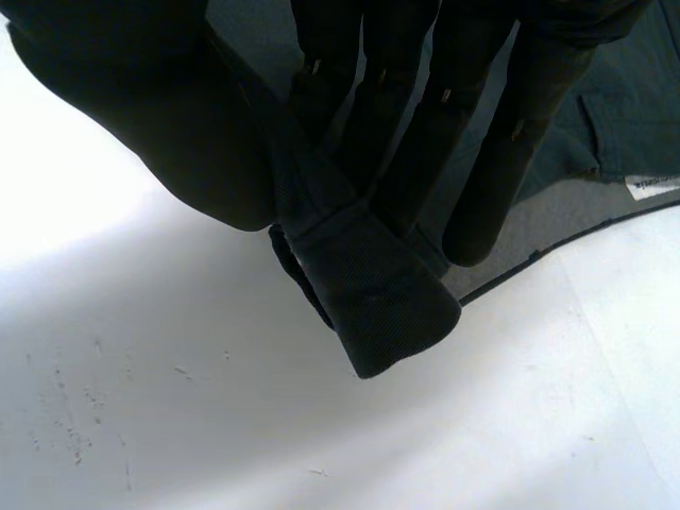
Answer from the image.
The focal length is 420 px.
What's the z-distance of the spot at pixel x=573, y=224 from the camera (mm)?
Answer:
231mm
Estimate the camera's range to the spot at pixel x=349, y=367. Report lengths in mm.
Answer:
178mm
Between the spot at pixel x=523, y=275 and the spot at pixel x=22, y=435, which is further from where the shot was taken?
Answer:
The spot at pixel x=523, y=275
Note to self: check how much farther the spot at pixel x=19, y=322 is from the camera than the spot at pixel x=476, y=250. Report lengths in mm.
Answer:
22mm
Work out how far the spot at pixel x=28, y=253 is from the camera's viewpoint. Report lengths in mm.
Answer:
154mm
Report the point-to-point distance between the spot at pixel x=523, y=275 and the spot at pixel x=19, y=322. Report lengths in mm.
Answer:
225mm
